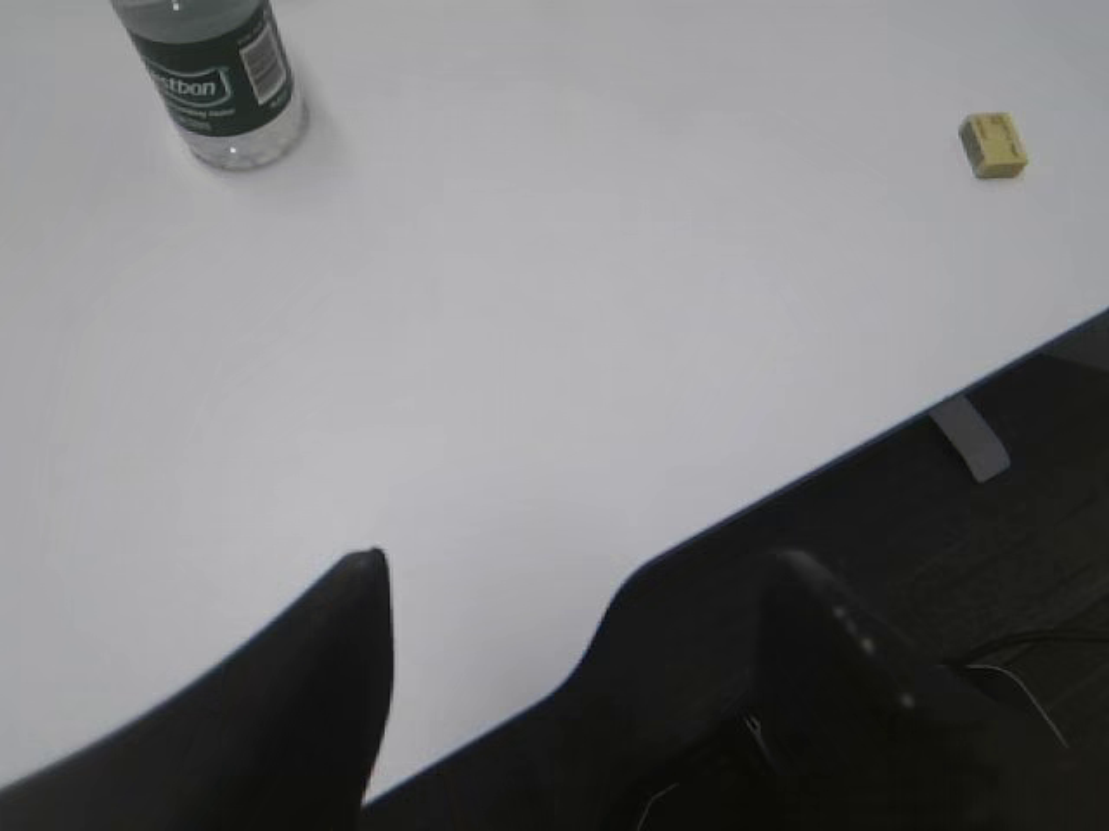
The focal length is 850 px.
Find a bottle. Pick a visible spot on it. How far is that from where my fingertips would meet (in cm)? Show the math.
Where the fingertips would meet: at (573, 635), depth ≈ 12.0 cm
Bottle: at (214, 52), depth ≈ 34.4 cm
Forward = object depth − fingertip depth = 34.4 − 12.0 = 22.4 cm
Right of the fingertips ≈ -13.9 cm
Down from the fingertips ≈ -16.8 cm
Distance = √(forward² + right² + down²) = √(22.4² + (-13.9)² + (-16.8)²) = 31.3 cm
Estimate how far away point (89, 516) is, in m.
0.326
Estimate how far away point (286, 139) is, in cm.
40.4
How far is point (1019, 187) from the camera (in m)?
0.418
